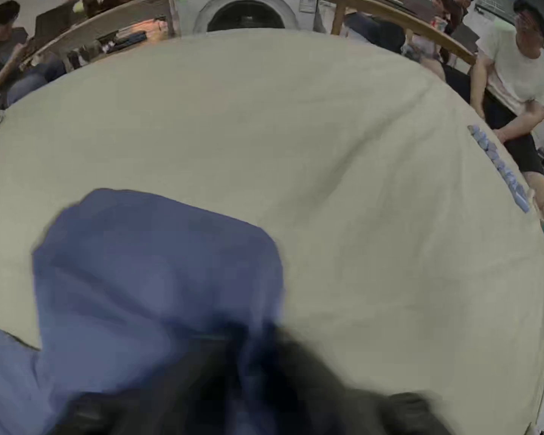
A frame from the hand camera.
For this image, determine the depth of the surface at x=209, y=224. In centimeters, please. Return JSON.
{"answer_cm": 11.5}
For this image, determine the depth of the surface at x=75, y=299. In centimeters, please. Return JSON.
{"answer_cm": 8.0}
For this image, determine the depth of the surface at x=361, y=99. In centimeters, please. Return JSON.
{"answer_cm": 22.8}
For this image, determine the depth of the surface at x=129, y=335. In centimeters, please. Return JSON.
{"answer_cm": 8.1}
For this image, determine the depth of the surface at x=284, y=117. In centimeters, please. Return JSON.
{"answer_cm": 18.8}
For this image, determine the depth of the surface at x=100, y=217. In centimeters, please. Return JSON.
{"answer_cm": 10.4}
